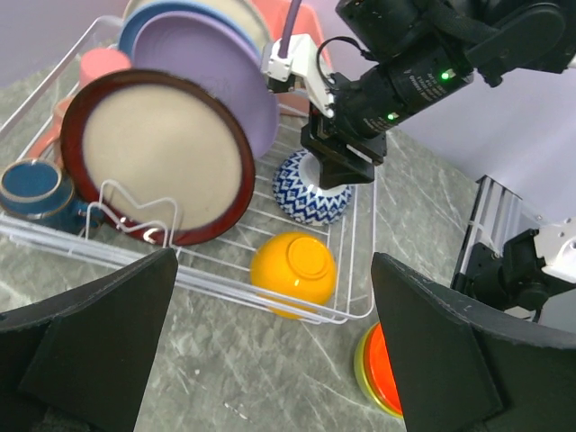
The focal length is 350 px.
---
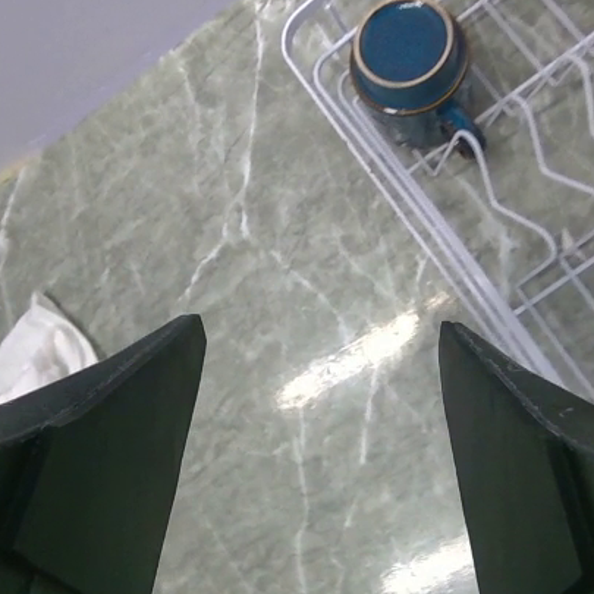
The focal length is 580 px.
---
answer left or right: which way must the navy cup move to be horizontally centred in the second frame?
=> left
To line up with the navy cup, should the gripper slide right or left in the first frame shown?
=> left
